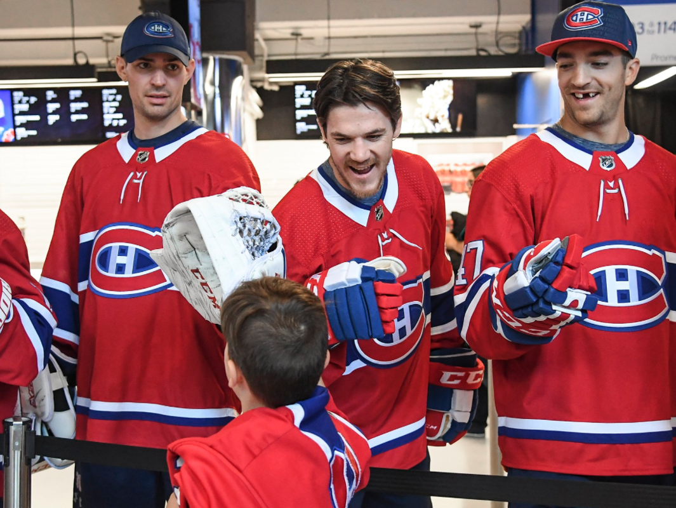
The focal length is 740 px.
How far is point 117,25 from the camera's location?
8.43 m

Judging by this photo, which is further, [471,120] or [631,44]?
[471,120]

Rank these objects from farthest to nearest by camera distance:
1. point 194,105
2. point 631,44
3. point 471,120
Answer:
point 471,120, point 194,105, point 631,44

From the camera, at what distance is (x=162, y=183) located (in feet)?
6.54

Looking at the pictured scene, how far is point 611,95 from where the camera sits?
1.75 meters

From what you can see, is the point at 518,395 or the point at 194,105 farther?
the point at 194,105

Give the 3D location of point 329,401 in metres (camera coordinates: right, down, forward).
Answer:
(-0.02, 0.28, 1.42)

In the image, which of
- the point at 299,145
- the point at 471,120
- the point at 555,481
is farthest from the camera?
the point at 299,145

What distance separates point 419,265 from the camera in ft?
6.10

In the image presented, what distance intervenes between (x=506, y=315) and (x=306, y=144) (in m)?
8.26

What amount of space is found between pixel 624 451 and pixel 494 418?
1540mm

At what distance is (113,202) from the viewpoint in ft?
6.59

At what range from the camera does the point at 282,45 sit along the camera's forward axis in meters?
9.82

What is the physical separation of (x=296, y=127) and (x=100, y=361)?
19.2 ft

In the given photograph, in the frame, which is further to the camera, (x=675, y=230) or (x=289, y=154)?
(x=289, y=154)

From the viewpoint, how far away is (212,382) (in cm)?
199

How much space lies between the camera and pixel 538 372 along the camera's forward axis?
5.59 ft

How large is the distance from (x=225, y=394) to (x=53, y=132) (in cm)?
483

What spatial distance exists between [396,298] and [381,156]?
418mm

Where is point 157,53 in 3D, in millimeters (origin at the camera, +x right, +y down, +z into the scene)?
(-512, -566, 2088)

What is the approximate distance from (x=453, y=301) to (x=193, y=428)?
78 centimetres

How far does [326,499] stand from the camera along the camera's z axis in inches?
49.0

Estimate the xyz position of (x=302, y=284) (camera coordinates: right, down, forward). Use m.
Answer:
(-0.08, 0.07, 1.73)
